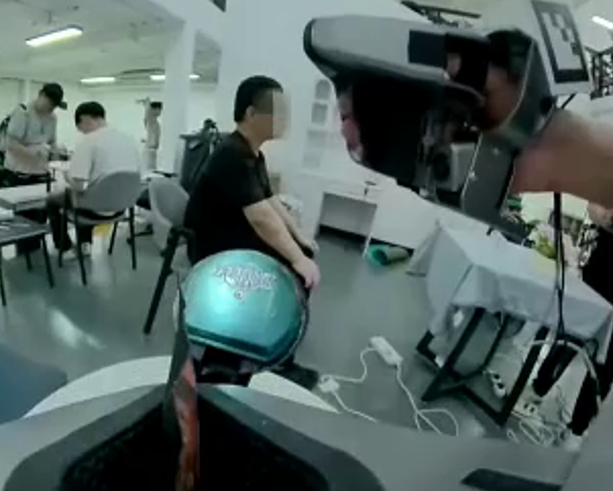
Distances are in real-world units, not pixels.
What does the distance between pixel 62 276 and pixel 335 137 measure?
11.659 feet

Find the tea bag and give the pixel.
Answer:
[182,422]

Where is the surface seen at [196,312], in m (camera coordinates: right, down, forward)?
(-0.076, 0.049, 0.208)

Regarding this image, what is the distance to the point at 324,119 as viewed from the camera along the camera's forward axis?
4.03 m

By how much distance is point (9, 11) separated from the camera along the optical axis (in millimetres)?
2097

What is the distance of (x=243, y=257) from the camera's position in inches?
9.32

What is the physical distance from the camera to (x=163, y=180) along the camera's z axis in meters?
1.54

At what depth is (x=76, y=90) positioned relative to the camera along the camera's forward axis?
5095 millimetres

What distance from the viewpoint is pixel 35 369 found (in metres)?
0.59

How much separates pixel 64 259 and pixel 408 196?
3932 millimetres

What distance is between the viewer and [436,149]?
22.9 centimetres

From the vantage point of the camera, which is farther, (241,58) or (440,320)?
(241,58)

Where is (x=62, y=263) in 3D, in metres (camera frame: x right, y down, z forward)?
(-1.884, 0.164, 1.896)

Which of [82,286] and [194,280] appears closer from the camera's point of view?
[194,280]

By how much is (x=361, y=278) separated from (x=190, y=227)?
2.18m

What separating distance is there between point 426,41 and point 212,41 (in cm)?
493.4

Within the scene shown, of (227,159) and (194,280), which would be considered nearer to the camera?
(194,280)

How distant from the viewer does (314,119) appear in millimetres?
4042
